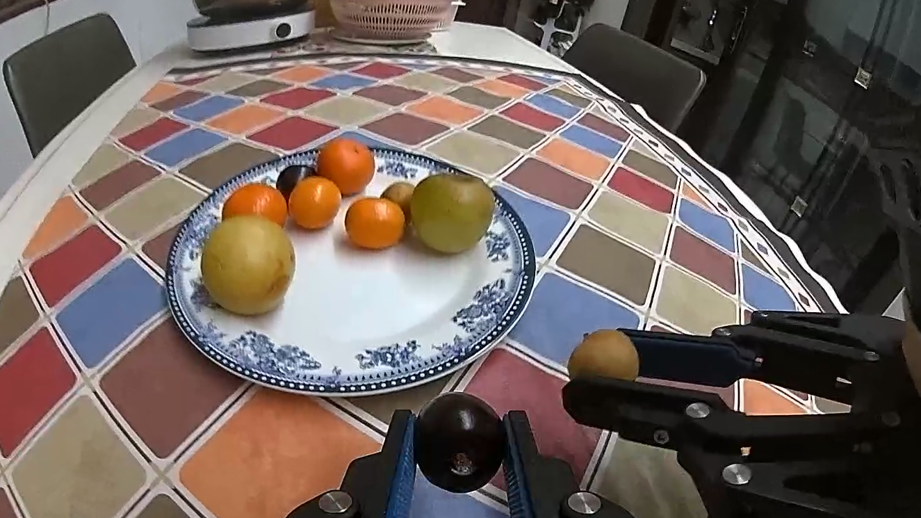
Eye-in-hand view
> Which side of the kiwi, right or left from the camera's view, can a gripper come in from sideways with no risk of bumping the dark plum?
right
> Which has fewer pixel columns between it and the image's left edge: the dark plum or the kiwi?
the dark plum
> If the gripper is at the image centre, which way, right or left, must it move in the image to get away from the metal pan located at 252,10?
right
> Is a leftward sweep from the image centre the one that risks meeting the metal pan located at 252,10?
yes
> If a waterline drawn on the image rose steadily from its bottom edge, which of the dark plum or the kiwi would it reach first?
the dark plum
